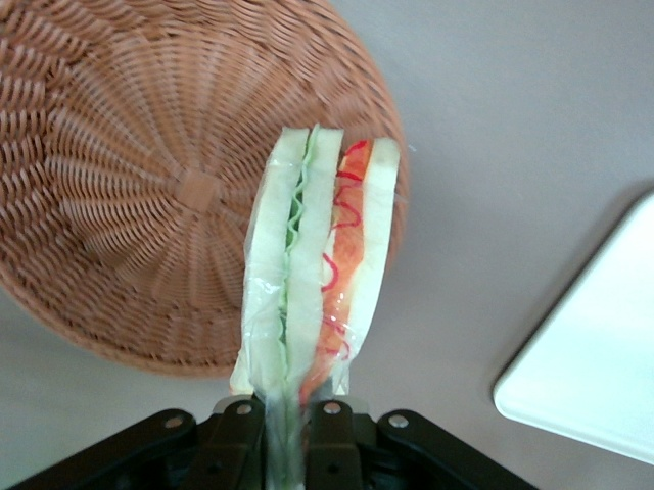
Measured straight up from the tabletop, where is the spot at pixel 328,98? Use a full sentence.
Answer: The spot at pixel 328,98 is 1.7 cm above the tabletop.
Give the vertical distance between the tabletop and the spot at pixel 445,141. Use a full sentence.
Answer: Relative to the tabletop, the height of the spot at pixel 445,141 is 0.0 cm.
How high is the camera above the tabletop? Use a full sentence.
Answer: The lens's height over the tabletop is 30.3 cm.
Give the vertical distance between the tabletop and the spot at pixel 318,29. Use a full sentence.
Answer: The spot at pixel 318,29 is 5.0 cm above the tabletop.
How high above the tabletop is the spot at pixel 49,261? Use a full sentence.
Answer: Measured up from the tabletop, the spot at pixel 49,261 is at 3.1 cm.
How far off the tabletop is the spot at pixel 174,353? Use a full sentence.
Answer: The spot at pixel 174,353 is 4.5 cm above the tabletop.
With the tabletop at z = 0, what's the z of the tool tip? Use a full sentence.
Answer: To bring its tips level with the tabletop, the hand must descend 17.6 cm.
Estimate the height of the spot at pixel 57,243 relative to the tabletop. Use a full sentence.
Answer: Measured up from the tabletop, the spot at pixel 57,243 is at 1.9 cm.
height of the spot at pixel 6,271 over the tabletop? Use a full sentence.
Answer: Relative to the tabletop, the height of the spot at pixel 6,271 is 5.3 cm.
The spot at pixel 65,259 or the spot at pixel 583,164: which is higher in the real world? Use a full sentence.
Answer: Of the spot at pixel 65,259 and the spot at pixel 583,164, the spot at pixel 65,259 is higher.
